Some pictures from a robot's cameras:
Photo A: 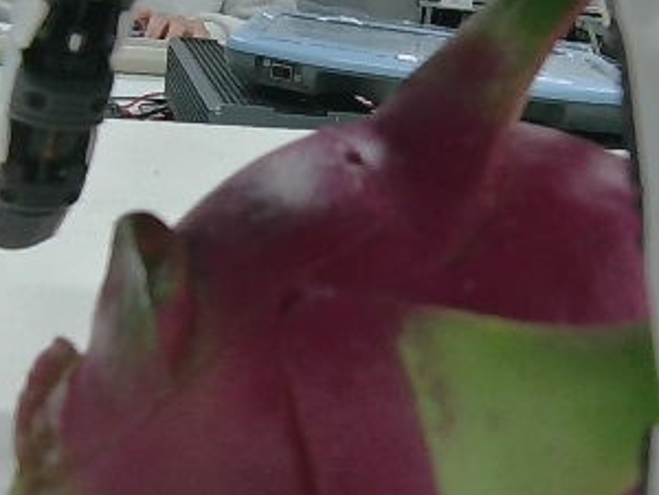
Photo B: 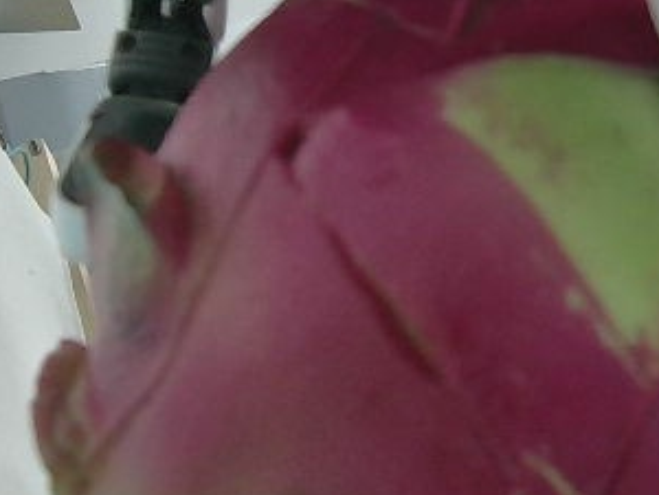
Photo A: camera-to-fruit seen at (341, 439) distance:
4.0 inches
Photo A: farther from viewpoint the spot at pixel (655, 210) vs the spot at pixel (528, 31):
the spot at pixel (528, 31)
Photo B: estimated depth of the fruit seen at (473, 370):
3.2 inches
